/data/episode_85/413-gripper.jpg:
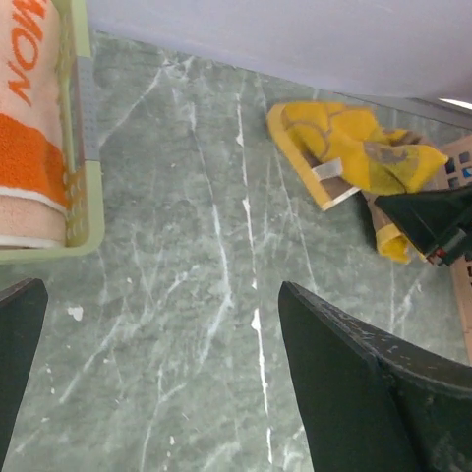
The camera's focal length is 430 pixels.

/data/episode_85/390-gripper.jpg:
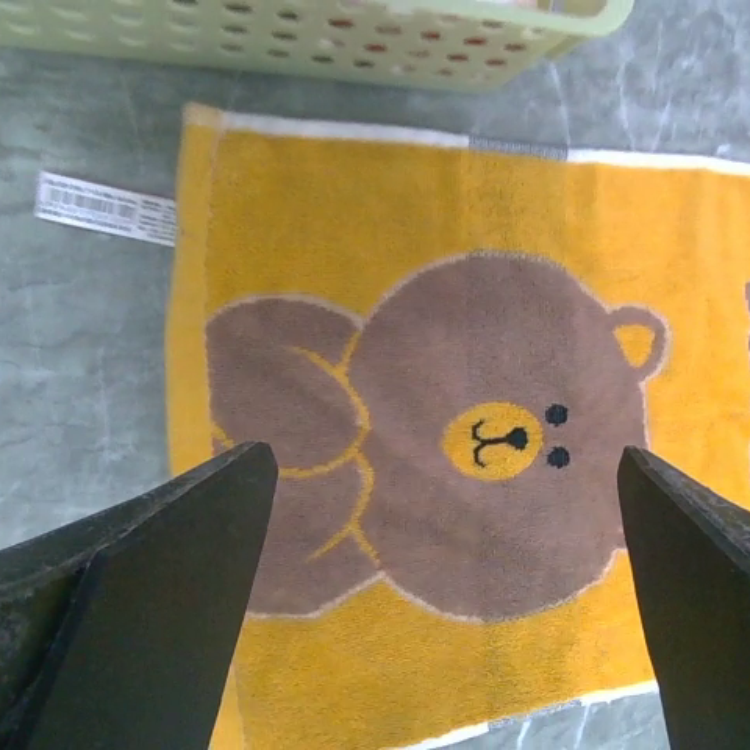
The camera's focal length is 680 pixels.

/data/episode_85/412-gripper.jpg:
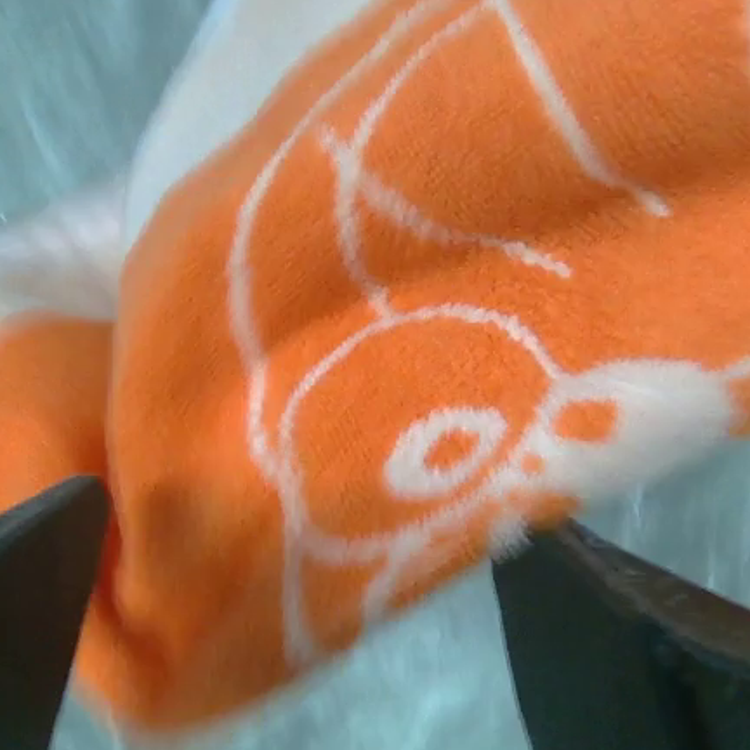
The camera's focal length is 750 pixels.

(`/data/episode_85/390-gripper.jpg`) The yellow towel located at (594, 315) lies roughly 17.4 centimetres from the fingertips.
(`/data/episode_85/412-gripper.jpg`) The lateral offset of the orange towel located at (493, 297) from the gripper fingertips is 3.3 centimetres to the right.
